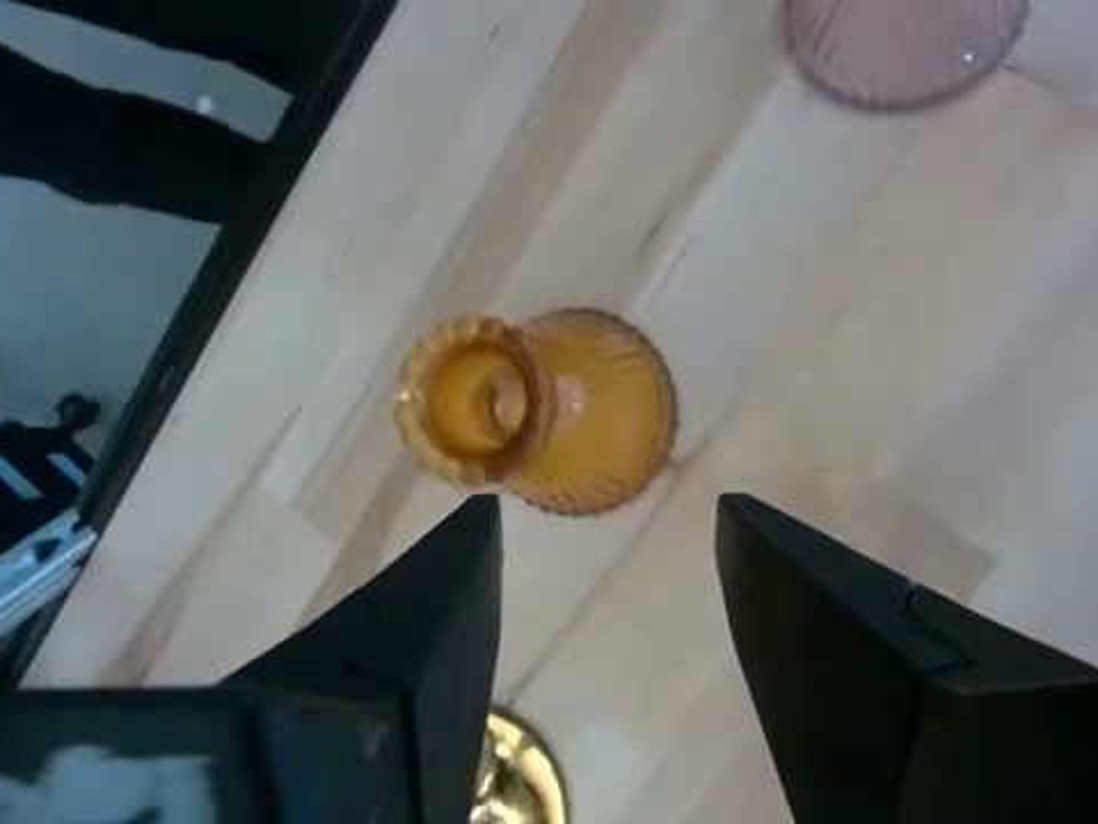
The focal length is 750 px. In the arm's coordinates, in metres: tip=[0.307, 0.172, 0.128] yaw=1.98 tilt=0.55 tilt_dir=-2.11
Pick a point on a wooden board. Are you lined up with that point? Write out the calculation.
Wooden board: pixel (957, 294)
Going straight down, the gripper lands at: (732, 496)
Error right in the picture ≈ 0.066 m
Error up in the picture ≈ 0.061 m
Picture right, in the arm's axes = (cos(yaw), sin(yaw)) = (cos(1.98), sin(1.98)) = (-0.398, 0.917)
Picture up, in the arm's axes = (-sin(yaw), cos(yaw)) = (-0.917, -0.398)
Move = error right × picture right + error up × picture up = 0.066 × (-0.398, 0.917) + 0.061 × (-0.917, -0.398) = (-0.082, 0.036) m
New position = tip + move = (0.307, 0.172) + (-0.082, 0.036) = (0.225, 0.208) m
Distance to move = √((-0.082)² + 0.036²) = 0.090 m
Lined up (within 0.02 m)? 0.090 ≥ 0.02, so no
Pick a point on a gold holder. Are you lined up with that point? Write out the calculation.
Gold holder: pixel (520, 781)
Going straight down, the gripper lands at: (732, 496)
Error right in the picture ≈ -0.070 m
Error up in the picture ≈ -0.096 m
Picture right, in the arm's axes = (cos(yaw), sin(yaw)) = (cos(1.98), sin(1.98)) = (-0.398, 0.917)
Picture up, in the arm's axes = (-sin(yaw), cos(yaw)) = (-0.917, -0.398)
Move = error right × picture right + error up × picture up = -0.070 × (-0.398, 0.917) + (-0.096) × (-0.917, -0.398) = (0.116, -0.026) m
New position = tip + move = (0.307, 0.172) + (0.116, -0.026) = (0.423, 0.146) m
Distance to move = √(0.116² + (-0.026)²) = 0.119 m
Lined up (within 0.02 m)? 0.119 ≥ 0.02, so no
